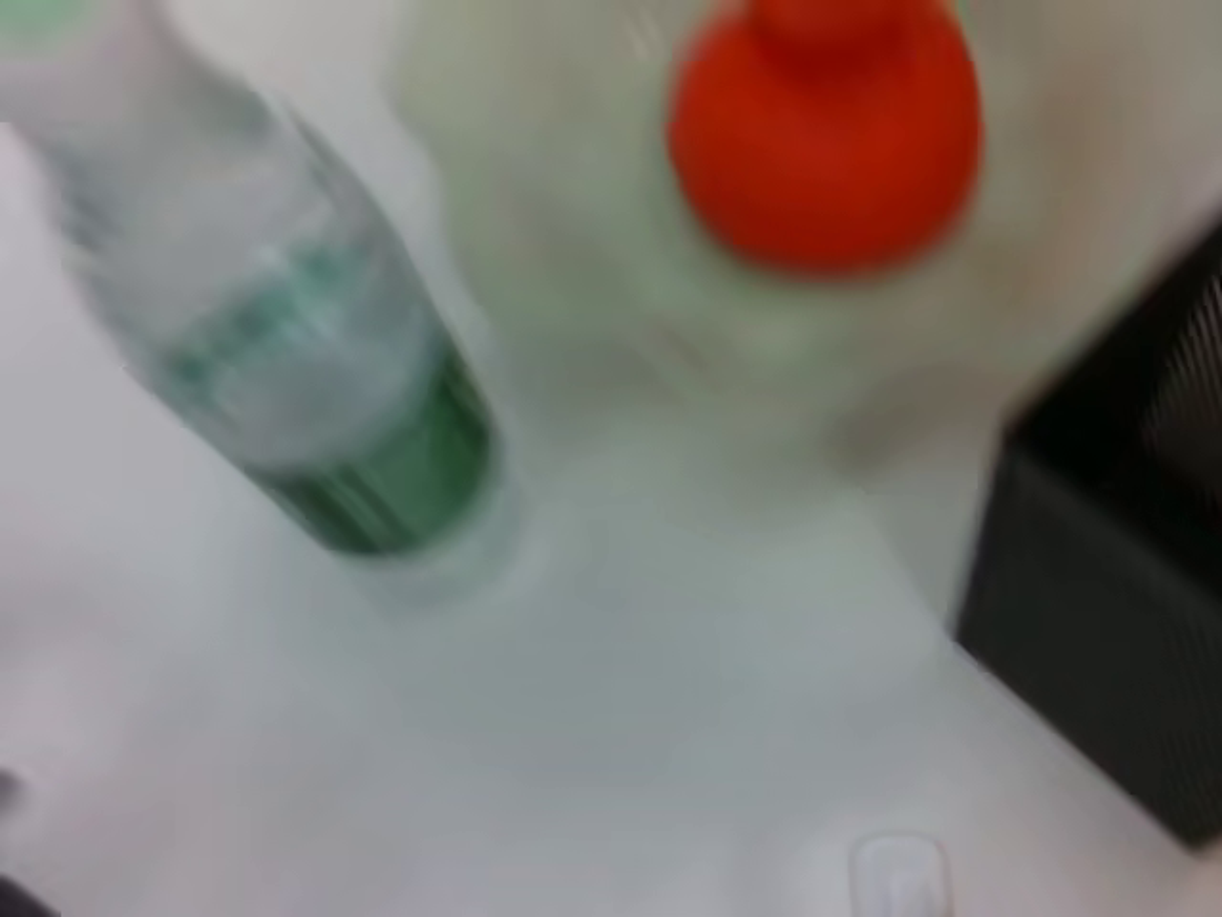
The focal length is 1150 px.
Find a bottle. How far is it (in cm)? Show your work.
Position in the image: (287, 365)
Opposite edges: (116, 335), (357, 182)
Span in pixels = sqrt((357 - 116)^2 + (335 - 182)^2) = 285 px
Actual span ≈ 5.3 cm
Depth = focal length * actual span / span in pixels = 1150 * 5.3 / 285 = 21.4 cm
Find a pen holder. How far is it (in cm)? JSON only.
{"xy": [1127, 554], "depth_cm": 19.0}
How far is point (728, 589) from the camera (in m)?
0.306
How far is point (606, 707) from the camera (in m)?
0.299
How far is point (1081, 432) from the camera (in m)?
0.229
